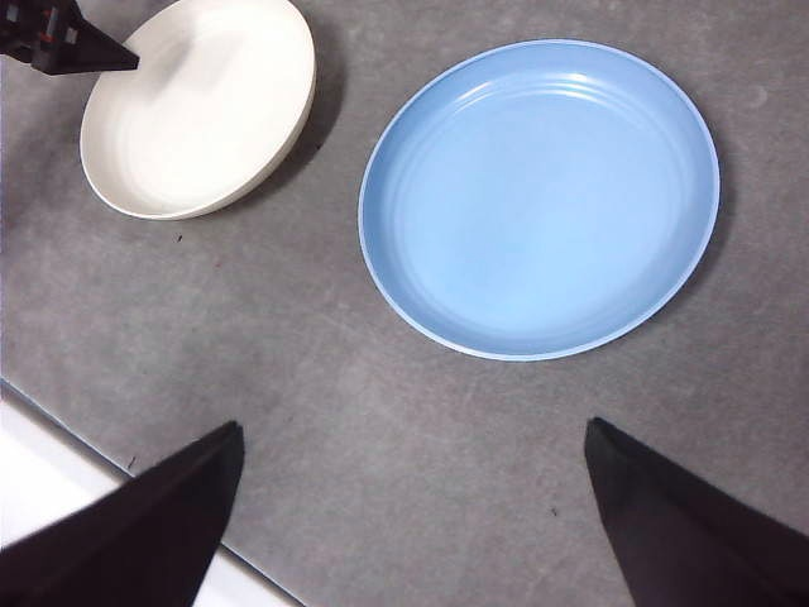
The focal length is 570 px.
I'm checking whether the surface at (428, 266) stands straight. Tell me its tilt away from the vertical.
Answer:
83 degrees.
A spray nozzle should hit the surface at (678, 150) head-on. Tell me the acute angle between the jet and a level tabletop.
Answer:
53 degrees.
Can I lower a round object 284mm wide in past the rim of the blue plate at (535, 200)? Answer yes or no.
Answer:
No.
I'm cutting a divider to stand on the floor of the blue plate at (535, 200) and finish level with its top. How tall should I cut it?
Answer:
22mm.
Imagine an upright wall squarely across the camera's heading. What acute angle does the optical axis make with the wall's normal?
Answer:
64 degrees.
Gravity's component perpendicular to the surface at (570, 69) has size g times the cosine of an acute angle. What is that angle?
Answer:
43 degrees.
